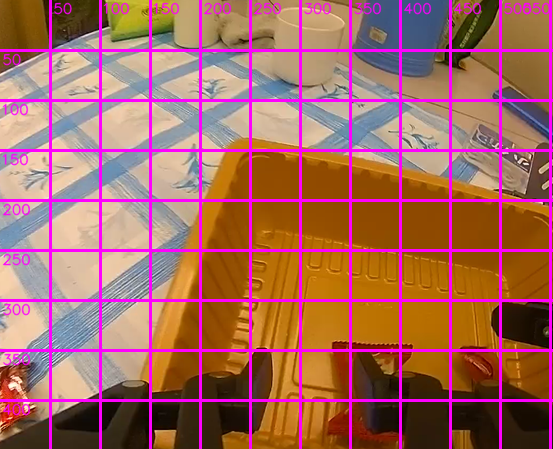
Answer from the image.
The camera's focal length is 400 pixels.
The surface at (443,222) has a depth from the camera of 28.8 cm.
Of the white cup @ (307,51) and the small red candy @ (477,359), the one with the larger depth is the white cup.
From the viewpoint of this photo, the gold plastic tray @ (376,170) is 27.8 cm away.
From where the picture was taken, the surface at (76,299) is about 25.9 cm away.
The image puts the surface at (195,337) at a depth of 20.3 cm.
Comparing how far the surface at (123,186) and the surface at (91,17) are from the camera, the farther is the surface at (91,17).
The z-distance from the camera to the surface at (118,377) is 22.6 cm.
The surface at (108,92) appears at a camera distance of 44.2 cm.
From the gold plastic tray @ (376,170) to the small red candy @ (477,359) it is 15.3 cm.
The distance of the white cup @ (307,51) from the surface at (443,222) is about 27.0 cm.
